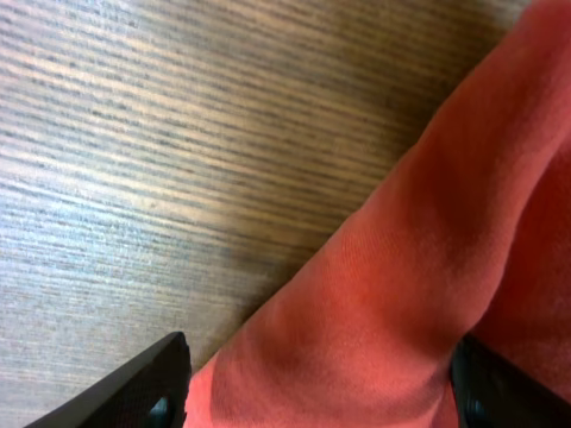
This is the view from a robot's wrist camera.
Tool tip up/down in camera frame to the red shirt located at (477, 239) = up
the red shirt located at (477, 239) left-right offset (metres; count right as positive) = 0.03
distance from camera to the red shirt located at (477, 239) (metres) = 0.08
